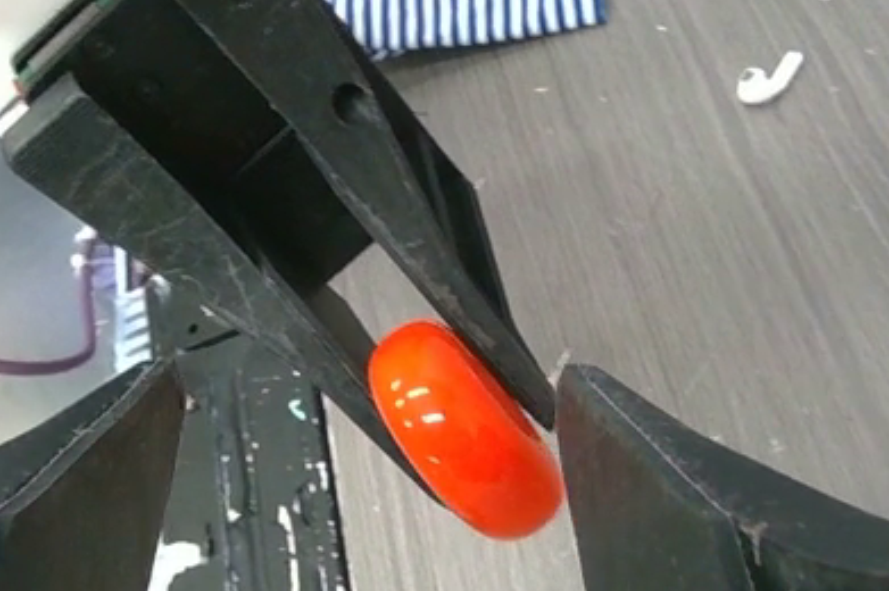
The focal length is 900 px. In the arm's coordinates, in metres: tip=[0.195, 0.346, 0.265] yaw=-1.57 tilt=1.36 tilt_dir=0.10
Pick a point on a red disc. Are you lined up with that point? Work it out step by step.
Red disc: pixel (453, 421)
Where the gripper would land if lowered straight down: (415, 415)
Gap right in the image ≈ 0.008 m
Gap up in the image ≈ -0.002 m
Image right, in the arm's axes = (cos(yaw), sin(yaw)) = (cos(-1.57), sin(-1.57)) = (0.001, -1.000)
Image up, in the arm's axes = (-sin(yaw), cos(yaw)) = (1.000, 0.001)
Move = gap right * image right + gap up * image up = 0.008 * (0.001, -1.000) + (-0.002) * (1.000, 0.001) = (-0.002, -0.008) m
Target = tip + move = (0.195, 0.346) + (-0.002, -0.008) = (0.193, 0.338) m
Length of the move = sqrt((-0.002)^2 + (-0.008)^2) = 0.008 m
Lined up (within 0.02 m)? 0.008 < 0.02, so yes
